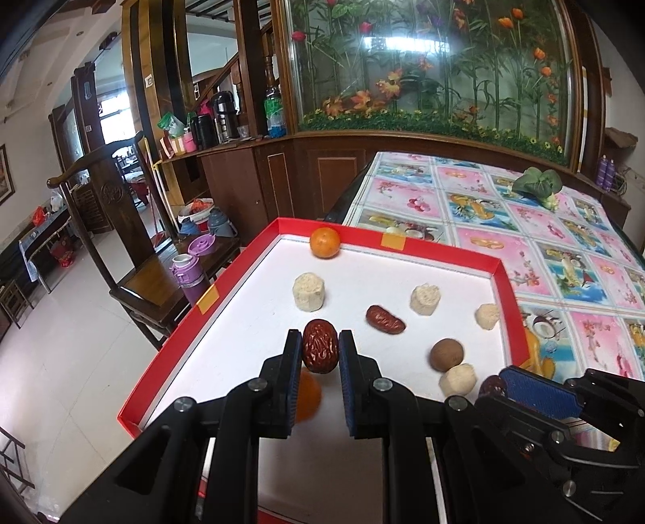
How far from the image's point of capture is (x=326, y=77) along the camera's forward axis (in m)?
1.066

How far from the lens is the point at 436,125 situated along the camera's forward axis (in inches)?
42.21

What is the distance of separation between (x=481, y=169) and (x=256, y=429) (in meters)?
0.681

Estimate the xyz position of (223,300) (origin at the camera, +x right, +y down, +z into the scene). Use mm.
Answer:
(-86, 24, 207)

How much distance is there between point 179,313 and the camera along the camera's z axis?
0.626 meters

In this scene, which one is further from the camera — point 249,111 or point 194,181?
point 194,181

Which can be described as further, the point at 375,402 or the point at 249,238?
the point at 249,238

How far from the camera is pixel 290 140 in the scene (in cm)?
128.3

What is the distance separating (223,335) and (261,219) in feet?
4.637

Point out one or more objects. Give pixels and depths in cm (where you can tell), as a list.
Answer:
- brown round fruit (447, 354): 14.6 cm
- red tray (505, 284): 19.2 cm
- bench (536, 238)

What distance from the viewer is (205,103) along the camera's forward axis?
52.55 inches

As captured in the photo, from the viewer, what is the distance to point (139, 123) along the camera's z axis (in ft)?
4.274

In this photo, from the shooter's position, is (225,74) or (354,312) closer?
(354,312)

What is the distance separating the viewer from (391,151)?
3.814ft

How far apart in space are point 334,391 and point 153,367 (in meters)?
0.127

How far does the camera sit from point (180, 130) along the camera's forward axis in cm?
128.8

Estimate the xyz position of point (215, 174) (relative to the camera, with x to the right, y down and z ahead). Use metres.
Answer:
(-0.662, -0.622, 1.389)

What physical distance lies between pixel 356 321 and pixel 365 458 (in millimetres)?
107
